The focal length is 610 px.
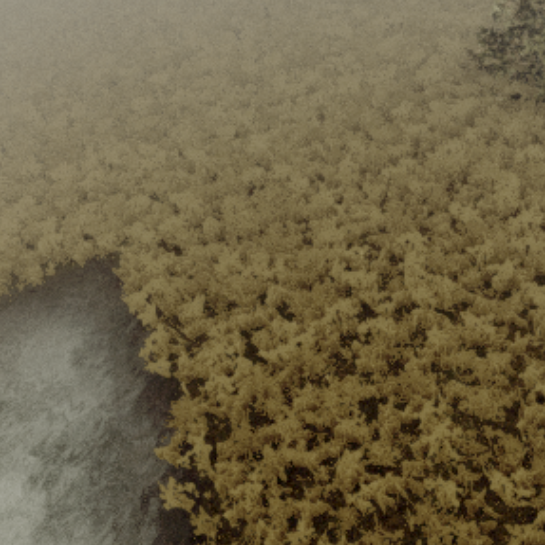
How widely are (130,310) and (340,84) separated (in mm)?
8703

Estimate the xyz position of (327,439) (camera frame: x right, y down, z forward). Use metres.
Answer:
(0.86, 2.47, 9.00)

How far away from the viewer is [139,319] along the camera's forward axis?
12.1 m

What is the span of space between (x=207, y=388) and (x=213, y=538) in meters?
2.68

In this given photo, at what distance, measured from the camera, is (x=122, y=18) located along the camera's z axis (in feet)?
83.6

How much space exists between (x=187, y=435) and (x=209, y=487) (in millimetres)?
1055

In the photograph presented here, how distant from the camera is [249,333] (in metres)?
10.4

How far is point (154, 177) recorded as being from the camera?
50.9ft

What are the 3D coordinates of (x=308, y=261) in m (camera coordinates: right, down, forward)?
(0.72, -0.22, 11.35)

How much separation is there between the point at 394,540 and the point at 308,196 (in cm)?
809

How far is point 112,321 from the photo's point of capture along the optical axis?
12324 mm

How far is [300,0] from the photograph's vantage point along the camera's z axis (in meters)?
23.1

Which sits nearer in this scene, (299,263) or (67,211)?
(299,263)

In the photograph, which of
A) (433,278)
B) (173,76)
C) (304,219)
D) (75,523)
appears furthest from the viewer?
(173,76)

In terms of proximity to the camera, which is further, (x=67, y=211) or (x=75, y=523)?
(x=67, y=211)

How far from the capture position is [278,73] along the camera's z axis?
1876 cm

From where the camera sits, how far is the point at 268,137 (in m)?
15.7

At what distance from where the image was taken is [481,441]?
832cm

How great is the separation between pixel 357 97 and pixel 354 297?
296 inches

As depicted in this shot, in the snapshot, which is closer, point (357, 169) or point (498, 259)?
point (498, 259)

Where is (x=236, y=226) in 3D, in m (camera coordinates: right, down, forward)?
(-0.70, -0.98, 12.98)

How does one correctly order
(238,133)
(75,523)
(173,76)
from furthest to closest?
1. (173,76)
2. (238,133)
3. (75,523)

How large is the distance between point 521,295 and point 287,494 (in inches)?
188
